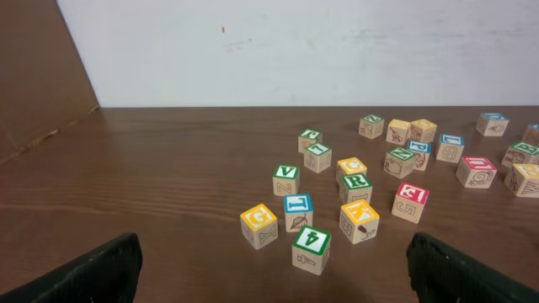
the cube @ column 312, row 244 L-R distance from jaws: Right by 0.04 m.
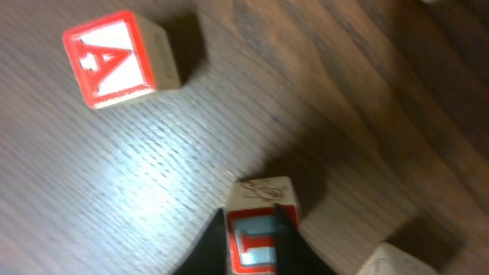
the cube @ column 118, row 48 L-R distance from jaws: Left by 0.04 m.
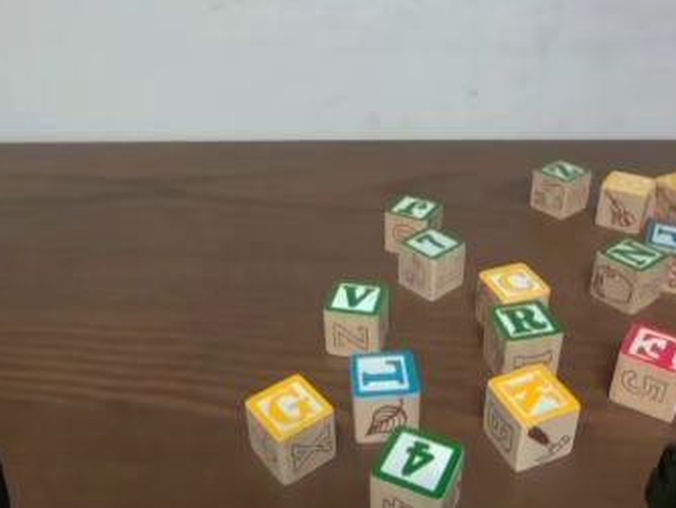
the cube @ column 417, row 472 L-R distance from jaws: Right by 0.04 m.
